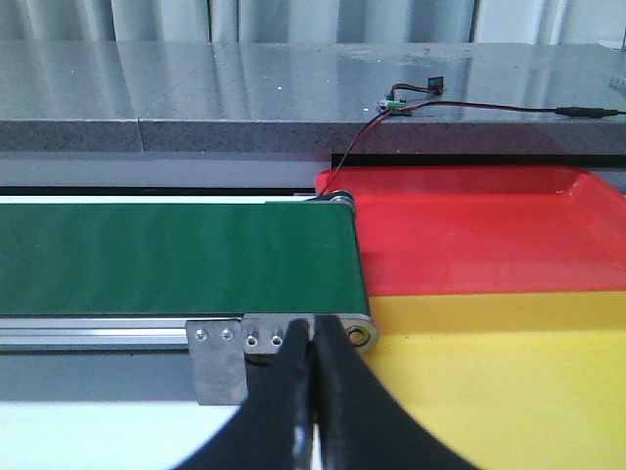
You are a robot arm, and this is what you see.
Q1. fingertip offset to the yellow tray at x=514, y=377 in gripper frame, in millimeters? No need to be exact. Use signs: + is right and down and forward.
A1. +135, +143, +177

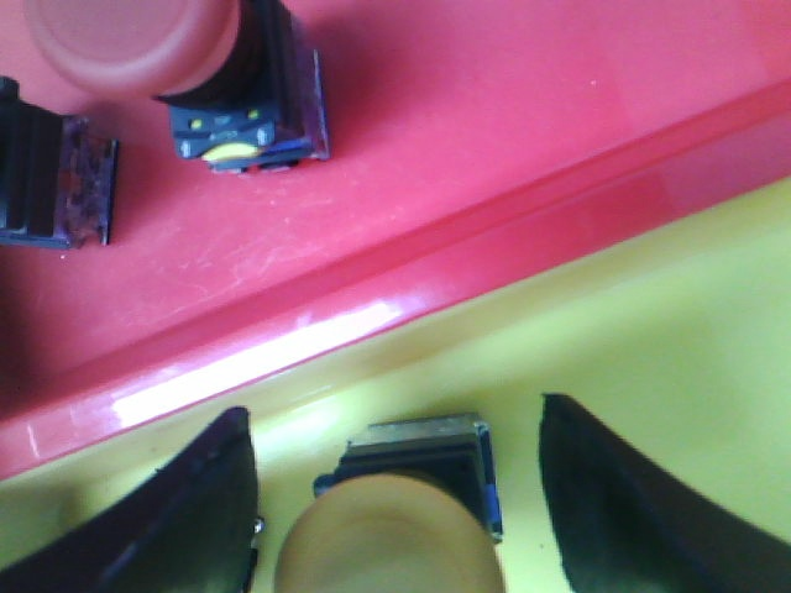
Q2. fingertip offset to the red tray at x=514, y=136 in gripper frame, in millimeters? No need to be exact. Use signs: + is right and down and forward.
A2. +31, -49, +79

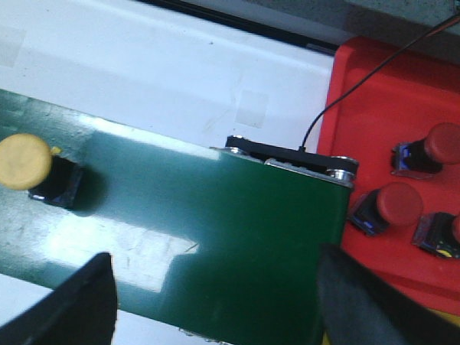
Q3. fingertip offset to the yellow button in gripper frame, in millimeters? No need to be exact. Use signs: + is right and down and forward.
A3. -119, +0, +120

